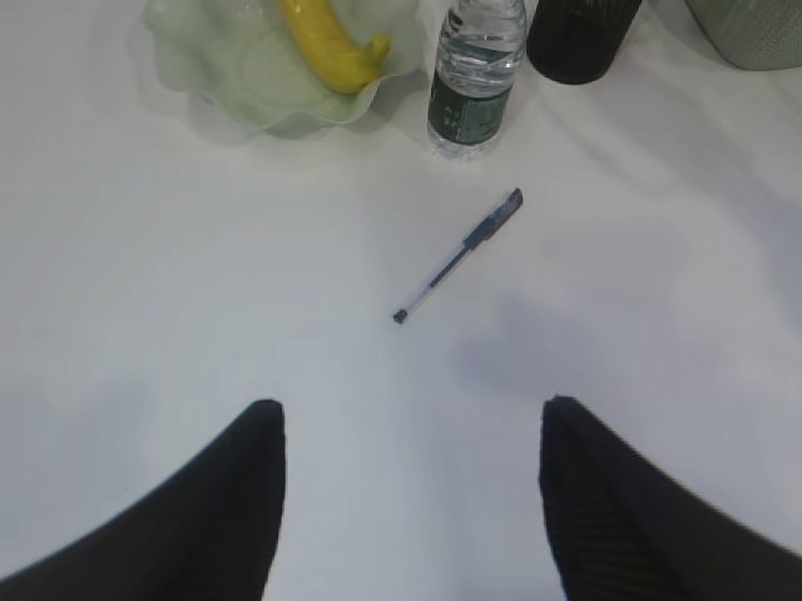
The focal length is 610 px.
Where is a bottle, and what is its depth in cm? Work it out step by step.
Pixel: (483, 31)
Edges: (435, 71), (511, 83)
Size in pixels = sqrt((511 - 435)^2 + (83 - 71)^2) = 77 px
Actual size: about 5.5 cm
Depth = focal length * actual size / size in pixels = 610 * 5.5 / 77 = 43.6 cm
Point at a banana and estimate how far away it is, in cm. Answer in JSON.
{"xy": [343, 65], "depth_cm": 48.7}
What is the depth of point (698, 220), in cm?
50.3
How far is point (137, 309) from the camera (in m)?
0.441
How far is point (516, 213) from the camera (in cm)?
49.5
